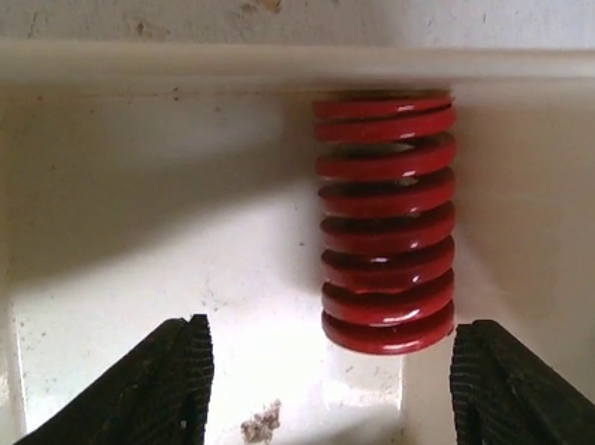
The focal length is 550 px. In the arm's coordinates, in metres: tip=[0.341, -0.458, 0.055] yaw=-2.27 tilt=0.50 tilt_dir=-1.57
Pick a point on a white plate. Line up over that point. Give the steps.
White plate: at (79, 193)
Spot straight below the gripper: (274, 276)
Error right in the picture: about -0.041 m
Error up in the picture: about 0.024 m
Picture right, in the arm's axes = (cos(yaw), sin(yaw)) = (cos(-2.27), sin(-2.27)) = (-0.644, -0.765)
Picture up, in the arm's axes = (-sin(yaw), cos(yaw)) = (0.765, -0.644)
Move = error right * picture right + error up * picture up = -0.041 * (-0.644, -0.765) + 0.024 * (0.765, -0.644) = (0.045, 0.016) m
Goal = tip + move = (0.341, -0.458) + (0.045, 0.016) = (0.386, -0.442) m
Distance to move = sqrt(0.045^2 + 0.016^2) = 0.048 m
Lined up already (within 0.02 m)? 0.048 >= 0.02, so no
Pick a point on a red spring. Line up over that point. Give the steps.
Red spring: at (387, 193)
Spot straight below the gripper: (274, 276)
Error right in the picture: about 0.012 m
Error up in the picture: about 0.026 m
Picture right, in the arm's axes = (cos(yaw), sin(yaw)) = (cos(-2.27), sin(-2.27)) = (-0.644, -0.765)
Picture up, in the arm's axes = (-sin(yaw), cos(yaw)) = (0.765, -0.644)
Move = error right * picture right + error up * picture up = 0.012 * (-0.644, -0.765) + 0.026 * (0.765, -0.644) = (0.012, -0.026) m
Goal = tip + move = (0.341, -0.458) + (0.012, -0.026) = (0.353, -0.484) m
Distance to move = sqrt(0.012^2 + (-0.026)^2) = 0.029 m
Lined up already (within 0.02 m)? 0.029 >= 0.02, so no
